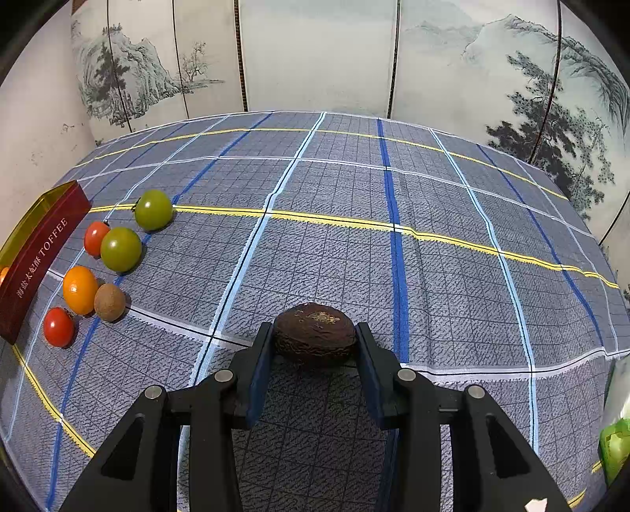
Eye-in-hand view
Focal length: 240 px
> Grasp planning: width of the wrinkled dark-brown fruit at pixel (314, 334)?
about 37 mm
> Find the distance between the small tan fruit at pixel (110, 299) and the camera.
about 119 mm
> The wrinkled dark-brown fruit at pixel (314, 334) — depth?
about 102 mm
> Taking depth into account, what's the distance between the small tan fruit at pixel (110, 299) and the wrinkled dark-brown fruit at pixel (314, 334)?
about 138 mm
